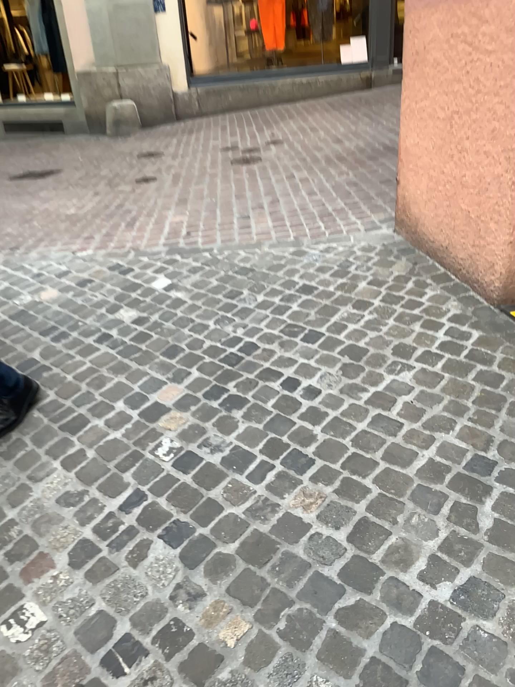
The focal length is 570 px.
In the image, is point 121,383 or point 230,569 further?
point 121,383

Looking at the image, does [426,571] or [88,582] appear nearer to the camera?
[426,571]

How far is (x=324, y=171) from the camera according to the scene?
4.64 m

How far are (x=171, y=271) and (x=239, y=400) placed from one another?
1314 millimetres

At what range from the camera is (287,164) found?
4.98 metres

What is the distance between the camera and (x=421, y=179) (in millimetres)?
2854

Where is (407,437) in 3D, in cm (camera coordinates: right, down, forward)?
(50, 34, 190)

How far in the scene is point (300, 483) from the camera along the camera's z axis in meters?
1.79

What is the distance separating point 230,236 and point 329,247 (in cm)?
75

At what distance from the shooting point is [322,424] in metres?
2.01

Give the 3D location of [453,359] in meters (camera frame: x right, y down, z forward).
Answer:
(0.77, 0.09, 2.22)

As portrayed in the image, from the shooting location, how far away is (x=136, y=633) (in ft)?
4.78

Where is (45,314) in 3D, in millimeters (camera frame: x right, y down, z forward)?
(-1126, -118, 3057)

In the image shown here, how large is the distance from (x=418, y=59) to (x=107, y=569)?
2.53m

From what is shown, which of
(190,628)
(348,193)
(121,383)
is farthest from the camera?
(348,193)

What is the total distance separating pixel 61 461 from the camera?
2.04m

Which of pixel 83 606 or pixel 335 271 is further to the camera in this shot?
pixel 335 271

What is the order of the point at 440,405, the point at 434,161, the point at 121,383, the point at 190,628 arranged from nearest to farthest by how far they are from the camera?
the point at 190,628 < the point at 440,405 < the point at 121,383 < the point at 434,161

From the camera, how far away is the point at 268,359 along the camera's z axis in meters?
2.40

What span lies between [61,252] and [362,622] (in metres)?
3.14

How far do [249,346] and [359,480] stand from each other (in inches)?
35.7

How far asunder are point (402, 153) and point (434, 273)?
2.11 ft

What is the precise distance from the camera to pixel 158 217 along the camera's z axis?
4.27 m
